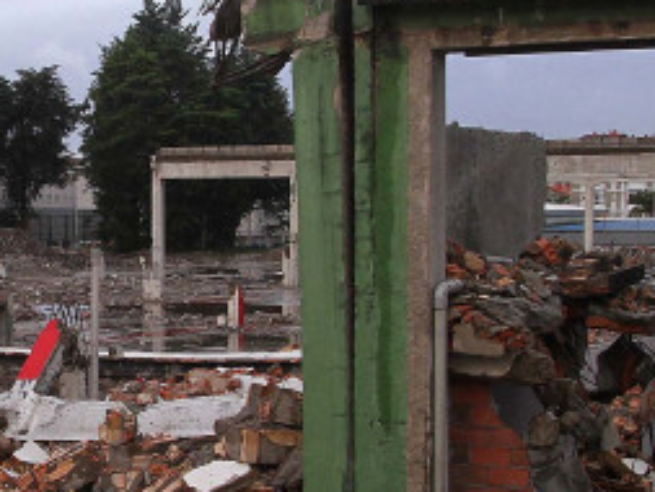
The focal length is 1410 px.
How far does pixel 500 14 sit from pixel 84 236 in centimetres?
6240

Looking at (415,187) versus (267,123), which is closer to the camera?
(415,187)

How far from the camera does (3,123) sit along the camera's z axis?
55909 mm

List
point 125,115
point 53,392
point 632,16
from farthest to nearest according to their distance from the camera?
point 125,115 → point 53,392 → point 632,16

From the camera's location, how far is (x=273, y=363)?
15.1m

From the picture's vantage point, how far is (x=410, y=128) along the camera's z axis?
6.57 meters

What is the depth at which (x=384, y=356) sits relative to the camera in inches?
259

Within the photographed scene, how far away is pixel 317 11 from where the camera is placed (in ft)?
21.7

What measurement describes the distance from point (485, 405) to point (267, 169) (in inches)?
1038

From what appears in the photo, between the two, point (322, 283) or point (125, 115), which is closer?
point (322, 283)

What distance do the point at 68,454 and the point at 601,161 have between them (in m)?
34.3

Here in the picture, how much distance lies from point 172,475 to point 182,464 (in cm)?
15

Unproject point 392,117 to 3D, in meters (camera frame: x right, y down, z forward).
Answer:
(0.27, -0.58, 6.60)

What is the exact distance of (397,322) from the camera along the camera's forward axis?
6.57 metres

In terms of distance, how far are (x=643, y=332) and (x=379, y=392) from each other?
196 cm

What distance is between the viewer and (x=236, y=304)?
80.5ft

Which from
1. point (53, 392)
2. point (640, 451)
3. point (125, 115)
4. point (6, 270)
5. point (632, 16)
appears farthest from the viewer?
point (125, 115)

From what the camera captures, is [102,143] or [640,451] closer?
[640,451]

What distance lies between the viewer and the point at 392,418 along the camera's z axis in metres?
6.58

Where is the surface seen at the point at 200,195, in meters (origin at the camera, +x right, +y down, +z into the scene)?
(-4.86, -1.95, 54.47)

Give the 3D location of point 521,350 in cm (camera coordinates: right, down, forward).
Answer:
(85, 47, 665)

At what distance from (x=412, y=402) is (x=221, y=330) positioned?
20.2m

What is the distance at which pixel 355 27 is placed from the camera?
21.6 ft
